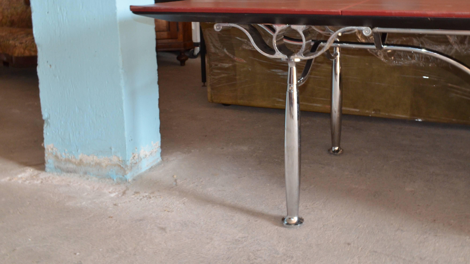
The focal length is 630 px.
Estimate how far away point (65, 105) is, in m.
2.656
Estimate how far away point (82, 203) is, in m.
2.478
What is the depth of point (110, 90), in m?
2.595
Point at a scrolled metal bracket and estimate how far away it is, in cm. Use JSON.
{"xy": [281, 40], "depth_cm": 244.3}
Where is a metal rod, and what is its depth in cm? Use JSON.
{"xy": [291, 148], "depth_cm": 231.5}
